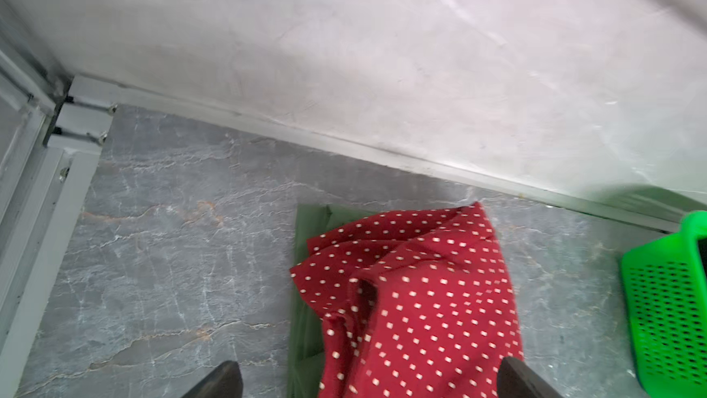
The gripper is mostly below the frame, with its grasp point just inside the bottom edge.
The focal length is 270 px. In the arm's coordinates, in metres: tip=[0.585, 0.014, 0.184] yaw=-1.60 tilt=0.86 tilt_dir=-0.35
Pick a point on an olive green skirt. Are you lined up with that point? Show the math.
Olive green skirt: pixel (306, 350)
Where the gripper would land if lowered vertically: (327, 356)
Error right in the image ≈ -0.002 m
Error up in the image ≈ -0.003 m
Image right, in the arm's axes = (cos(yaw), sin(yaw)) = (cos(-1.60), sin(-1.60)) = (-0.029, -1.000)
Image up, in the arm's axes = (-sin(yaw), cos(yaw)) = (1.000, -0.029)
Move = error right · image right + error up · image up = -0.002 · (-0.029, -1.000) + (-0.003) · (1.000, -0.029) = (-0.003, 0.002) m
New position = tip + move = (0.585, 0.014) + (-0.003, 0.002) = (0.582, 0.016) m
Length of the move = √((-0.003)² + 0.002²) = 0.004 m
Lined up (within 0.02 m)? 0.004 < 0.02, so yes
